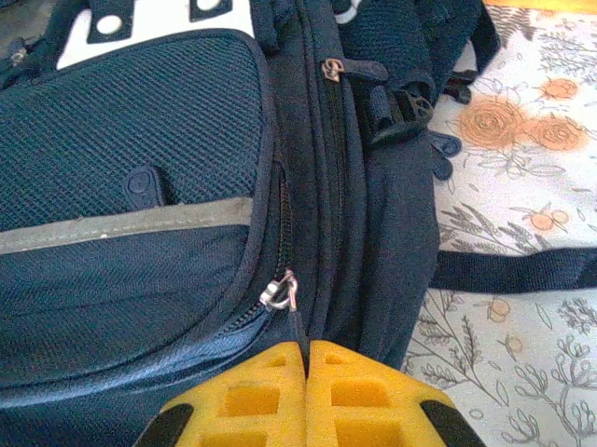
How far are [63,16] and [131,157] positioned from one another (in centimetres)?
13.4

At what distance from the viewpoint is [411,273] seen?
0.451 ft

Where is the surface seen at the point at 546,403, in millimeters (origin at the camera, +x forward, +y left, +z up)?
(178, -121, -90)

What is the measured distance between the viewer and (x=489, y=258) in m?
0.212

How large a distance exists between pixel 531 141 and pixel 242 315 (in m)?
0.233

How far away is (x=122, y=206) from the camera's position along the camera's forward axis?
122 mm

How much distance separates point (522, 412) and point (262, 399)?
0.555 feet

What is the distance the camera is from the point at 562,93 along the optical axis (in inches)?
9.87

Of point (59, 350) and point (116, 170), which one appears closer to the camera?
point (59, 350)

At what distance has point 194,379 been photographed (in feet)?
0.356

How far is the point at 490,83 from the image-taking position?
0.264 m

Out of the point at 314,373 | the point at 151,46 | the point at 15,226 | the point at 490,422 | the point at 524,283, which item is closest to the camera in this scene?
the point at 314,373

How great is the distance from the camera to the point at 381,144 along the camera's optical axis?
153 millimetres

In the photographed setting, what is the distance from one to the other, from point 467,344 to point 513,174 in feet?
0.371

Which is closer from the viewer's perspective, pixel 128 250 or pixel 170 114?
pixel 128 250

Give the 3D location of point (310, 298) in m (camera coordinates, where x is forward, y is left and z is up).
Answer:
(0.115, -0.003, -0.024)

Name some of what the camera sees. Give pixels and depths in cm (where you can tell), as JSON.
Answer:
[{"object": "metal slider", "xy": [280, 293]}, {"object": "loose strap", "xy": [513, 270], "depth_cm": 20.6}]

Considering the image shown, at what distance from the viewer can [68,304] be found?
10.6 centimetres
